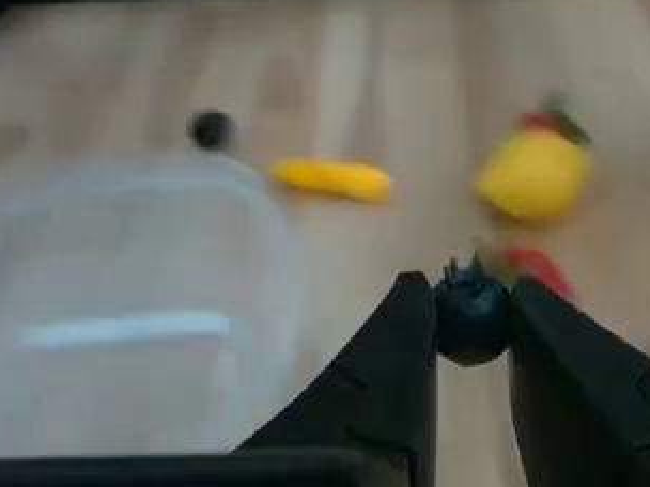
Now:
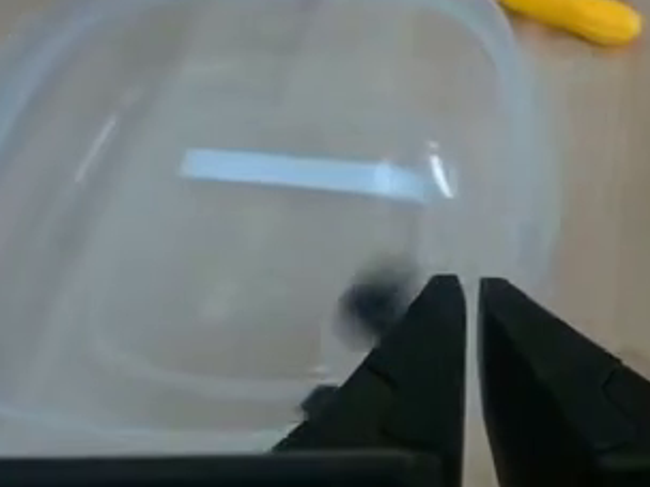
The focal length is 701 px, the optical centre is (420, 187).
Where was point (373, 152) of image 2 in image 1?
[182, 308]
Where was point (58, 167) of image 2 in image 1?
out of view
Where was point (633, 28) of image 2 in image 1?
[386, 186]
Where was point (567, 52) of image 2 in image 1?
[338, 209]
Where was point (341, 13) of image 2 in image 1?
[159, 208]
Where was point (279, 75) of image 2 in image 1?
[107, 261]
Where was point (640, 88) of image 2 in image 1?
[394, 226]
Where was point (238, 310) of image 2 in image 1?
[70, 444]
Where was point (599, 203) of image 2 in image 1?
[364, 311]
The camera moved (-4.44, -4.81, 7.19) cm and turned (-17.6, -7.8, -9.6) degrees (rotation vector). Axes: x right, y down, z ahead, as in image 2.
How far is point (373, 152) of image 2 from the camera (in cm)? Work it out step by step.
In image 1: (182, 308)
Lens distortion: small
Without the rotation = (182, 308) rotated by (17.6, 7.8, 9.6) degrees = (286, 59)
Disparity in y = 59 - 152 = -93 px
Pixels from centre = 59 - 187 = -128 px
Depth = (focal length * move down - pixels from centre * move ahead) / disparity = (701 * (-4.81) - (-128) * 7.19) / (-93) = (-3371.81 - (-920.32)) / (-93) = -2451.49 / (-93) = 26.4 cm
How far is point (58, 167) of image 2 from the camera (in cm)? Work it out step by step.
In image 1: out of view, so can't triangulate
Depth by eye ≈ 25.6 cm
